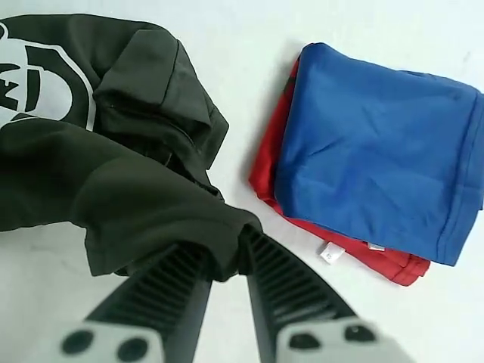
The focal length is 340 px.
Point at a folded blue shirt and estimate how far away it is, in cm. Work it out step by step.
Pixel: (378, 150)
Edges: (360, 239), (407, 72)
Apparent span = sqrt((407 - 360)^2 + (239 - 72)^2) = 173 px
Physical span ≈ 13.7 cm
Distance from the camera = focal length * physical span / apparent span = 340 * 13.7 / 173 = 26.9 cm
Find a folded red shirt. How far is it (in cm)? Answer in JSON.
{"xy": [342, 243], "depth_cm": 27.4}
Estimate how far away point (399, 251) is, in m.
0.267
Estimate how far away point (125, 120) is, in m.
0.223
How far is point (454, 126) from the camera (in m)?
0.266
